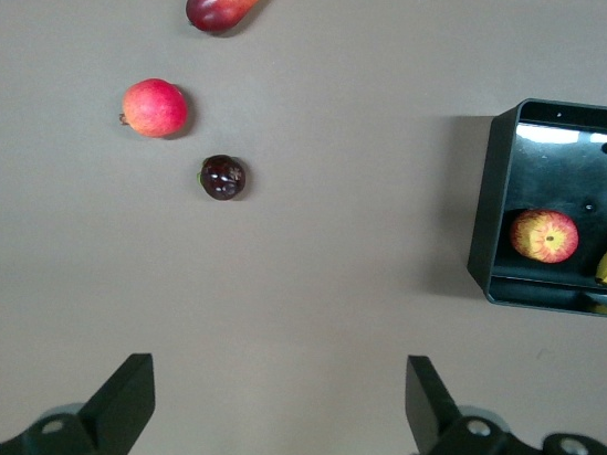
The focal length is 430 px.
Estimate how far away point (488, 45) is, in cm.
56.6
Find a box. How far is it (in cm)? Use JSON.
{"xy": [484, 222], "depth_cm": 55.1}
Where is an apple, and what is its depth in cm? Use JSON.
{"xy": [543, 236], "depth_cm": 53.2}
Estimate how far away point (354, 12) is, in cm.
56.9
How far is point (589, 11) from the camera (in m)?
0.553
